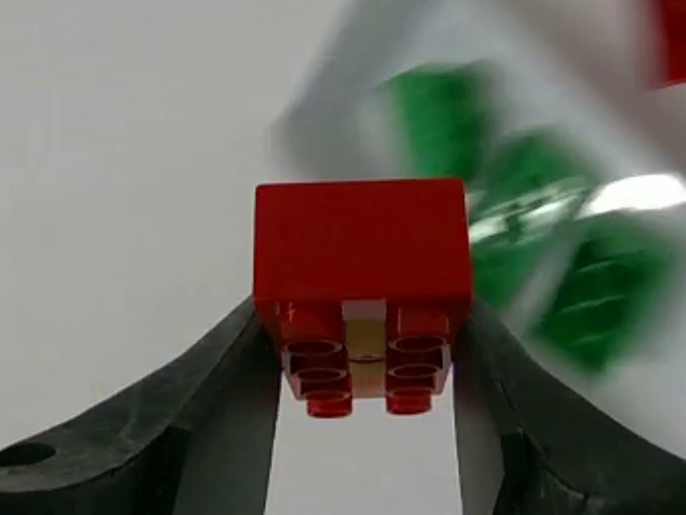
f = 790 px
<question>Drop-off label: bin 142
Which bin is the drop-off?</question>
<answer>The drop-off is bin 142.</answer>
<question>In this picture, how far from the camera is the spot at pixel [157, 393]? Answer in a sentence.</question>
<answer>The camera is separated from the spot at pixel [157, 393] by 98 mm.</answer>
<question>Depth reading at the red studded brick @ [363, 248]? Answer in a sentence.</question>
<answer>The camera sees the red studded brick @ [363, 248] at a depth of 121 mm.</answer>
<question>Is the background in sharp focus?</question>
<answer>No, it's blurry</answer>
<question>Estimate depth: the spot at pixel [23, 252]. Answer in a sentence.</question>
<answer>The camera's distance to the spot at pixel [23, 252] comes out to 545 mm.</answer>
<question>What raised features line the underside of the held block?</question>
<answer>Studs</answer>
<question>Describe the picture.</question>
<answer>A dark gripper holds a red toy brick above a pale surface, with blurry green pieces and a bit of red in the background.</answer>
